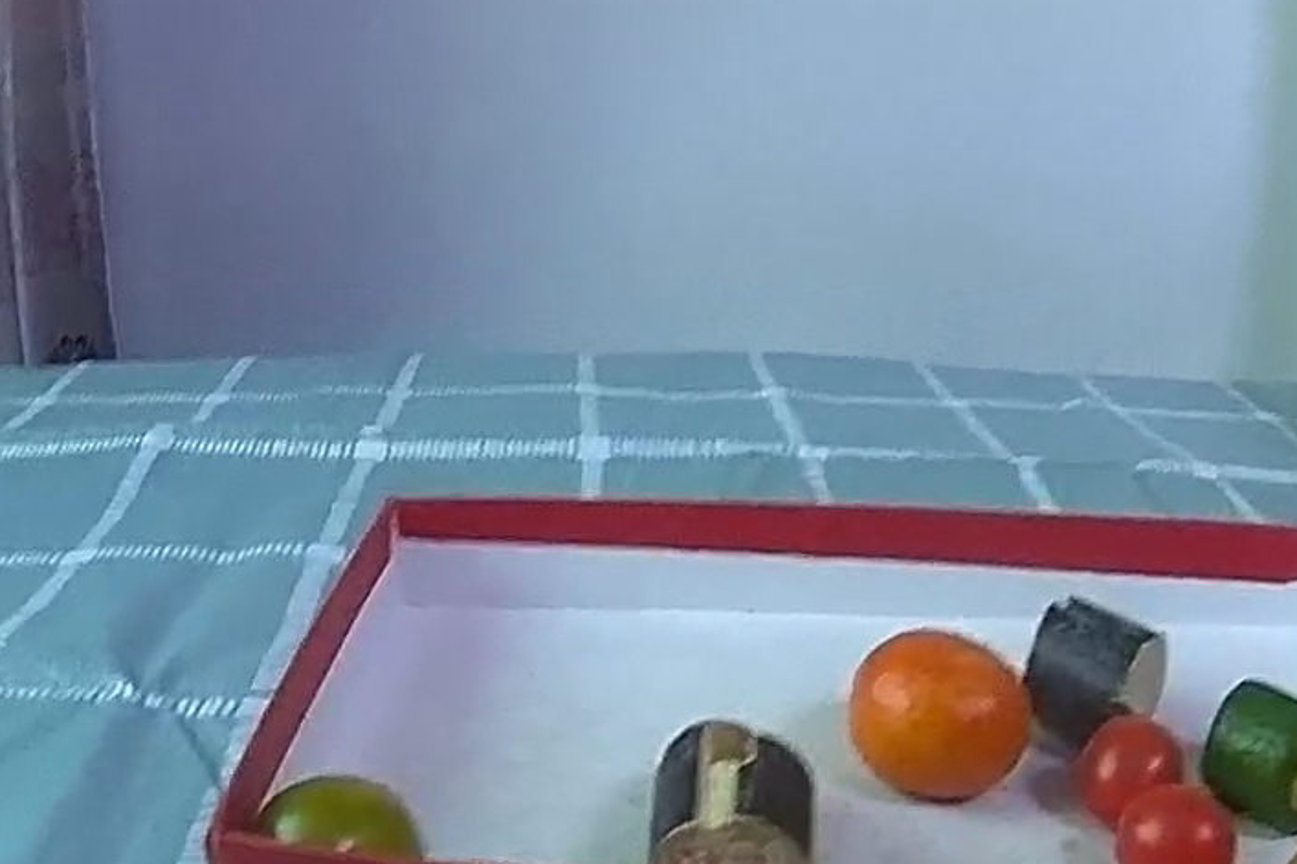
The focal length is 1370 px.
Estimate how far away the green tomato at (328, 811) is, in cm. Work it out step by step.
True size ≈ 2.9 cm
Opposite edges: (266, 804), (414, 821)
Apparent size = √((414 − 266)² + (821 − 804)²) = 149 px
Distance from the camera = focal length × true size ÷ apparent size = 1370 × 2.9 ÷ 149 = 26.7 cm
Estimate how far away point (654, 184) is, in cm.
118.3
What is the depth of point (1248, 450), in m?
0.580
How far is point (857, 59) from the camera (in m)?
1.086
